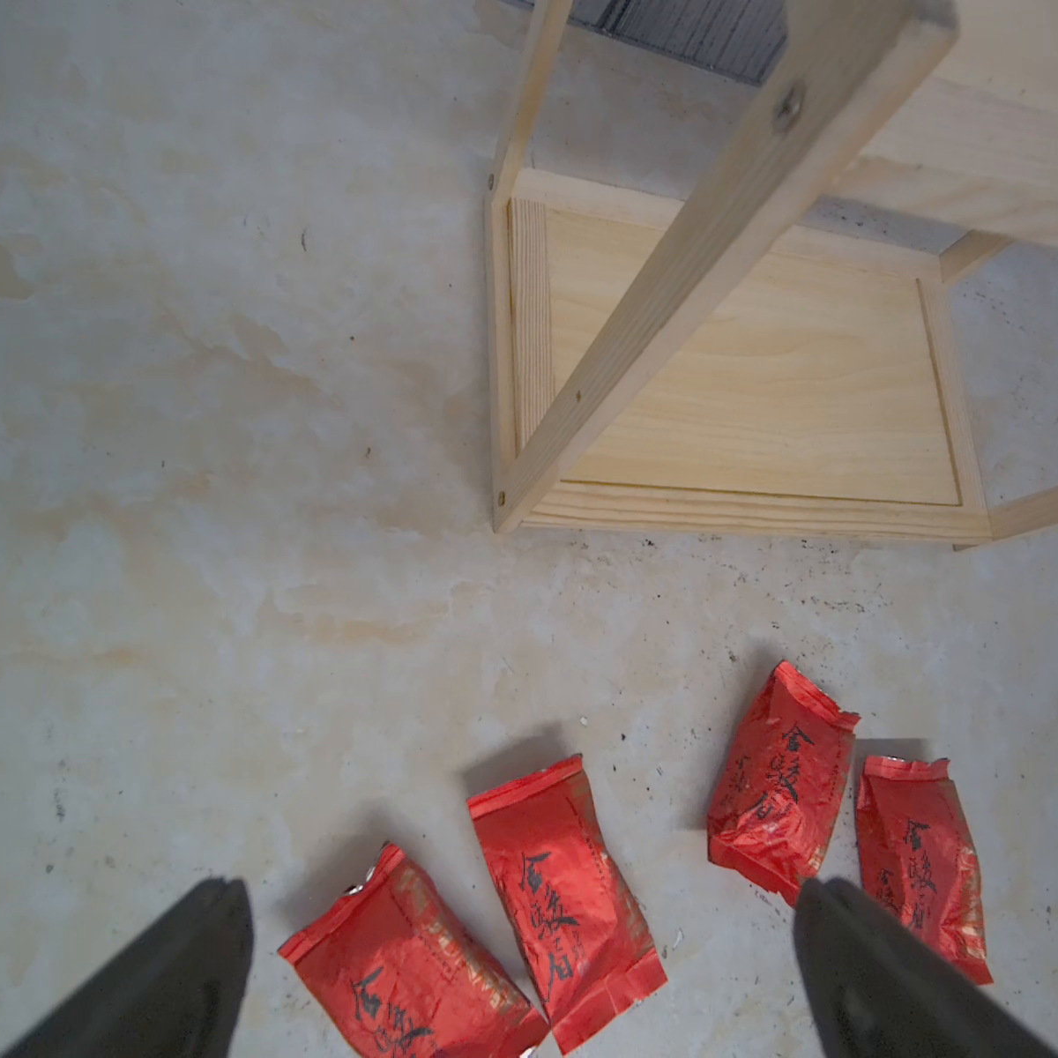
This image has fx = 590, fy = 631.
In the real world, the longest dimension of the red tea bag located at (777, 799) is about 9.3 centimeters.
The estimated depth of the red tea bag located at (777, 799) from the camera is 27.1 centimeters.
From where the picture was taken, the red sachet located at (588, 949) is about 24.5 centimeters away.
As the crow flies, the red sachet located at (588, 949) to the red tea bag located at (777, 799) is 10.5 centimeters.
